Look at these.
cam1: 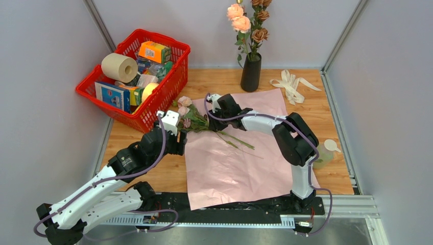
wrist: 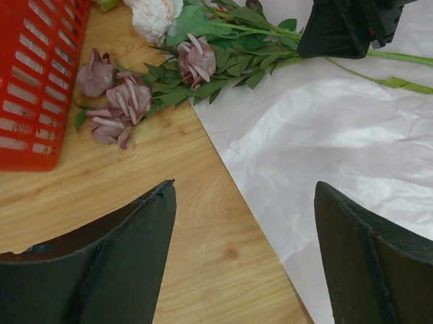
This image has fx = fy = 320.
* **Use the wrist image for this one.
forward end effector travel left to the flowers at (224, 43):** 225 millimetres
